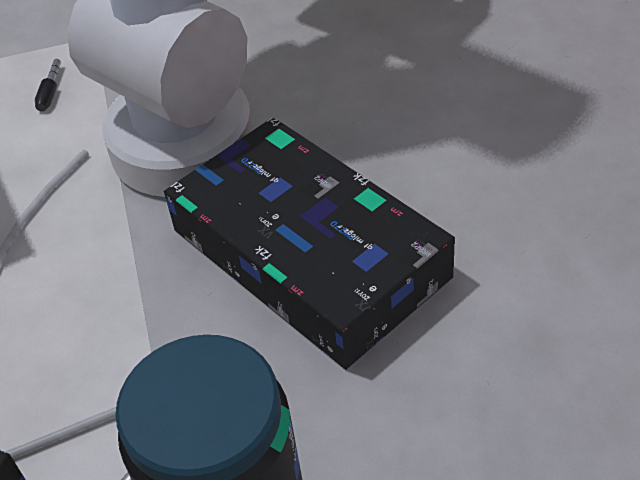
The direct distance between the box at x=312, y=239 and the plug at x=47, y=88 works out to 11.5 inches.
The picture puts the plug at x=47, y=88 at a depth of 30.1 inches.
Of the box at x=312, y=239 and the spot at x=281, y=11, the more distant from the viewpoint is the spot at x=281, y=11.
In camera coordinates, the spot at x=507, y=86 has a depth of 29.3 inches.
From where the picture was taken, the jar at x=205, y=415 is about 16.5 inches away.
From where the picture was taken, the spot at x=207, y=78 is about 25.2 inches away.
